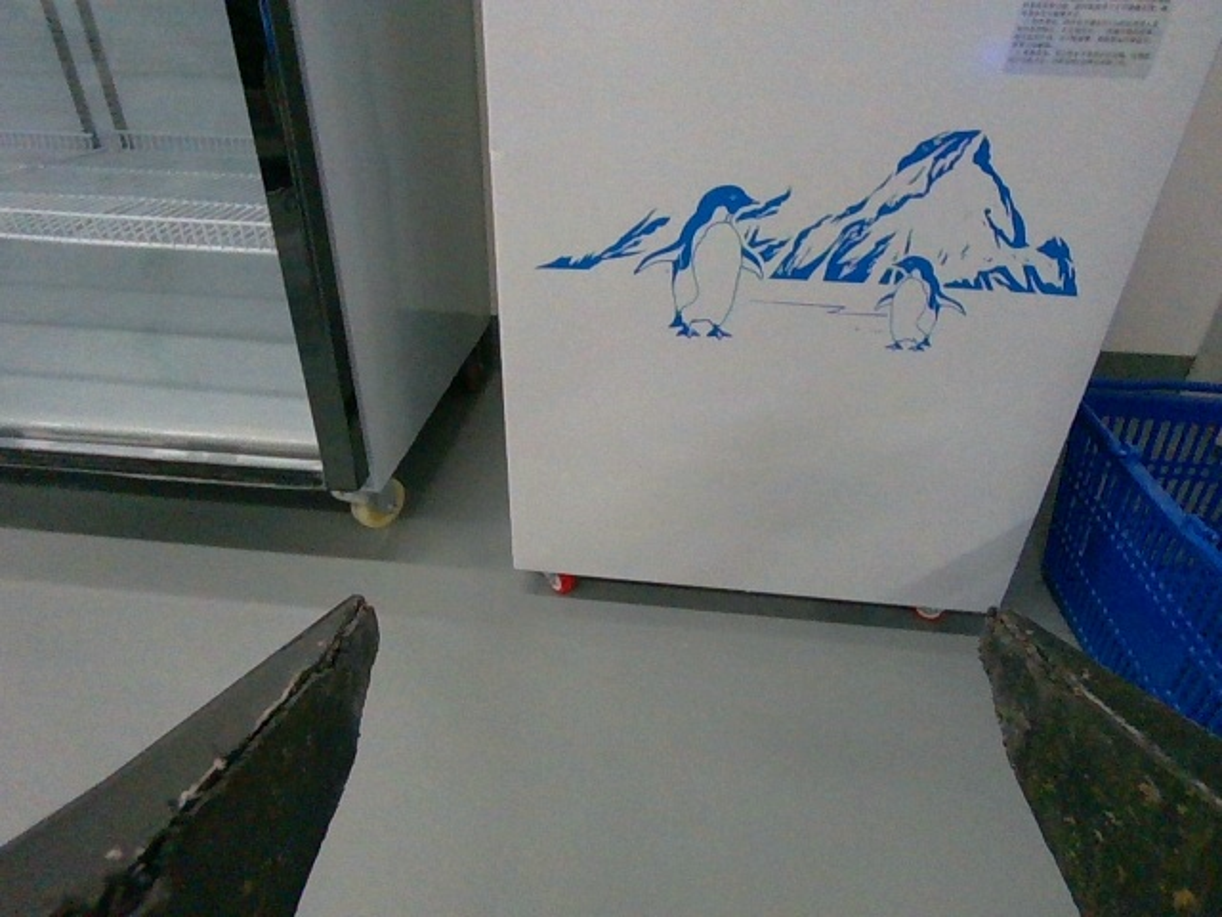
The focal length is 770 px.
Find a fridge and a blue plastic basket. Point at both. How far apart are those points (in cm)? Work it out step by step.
Fridge: pixel (816, 243), depth ~ 59.9 cm
Blue plastic basket: pixel (1131, 558), depth ~ 70.2 cm
Gap across the image ~ 41.5 cm
Depth gap = 70.2 - 59.9 = 10.3 cm
Distance = sqrt(gap across the image**2 + depth gap**2) = sqrt(41.5**2 + 10.3**2) = 42.8 cm
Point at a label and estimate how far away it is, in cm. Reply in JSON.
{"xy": [1062, 37], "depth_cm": 51.8}
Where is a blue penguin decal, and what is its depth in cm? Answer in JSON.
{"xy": [913, 304], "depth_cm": 61.2}
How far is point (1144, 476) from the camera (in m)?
0.687
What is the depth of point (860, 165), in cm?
56.8
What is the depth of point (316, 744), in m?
0.083
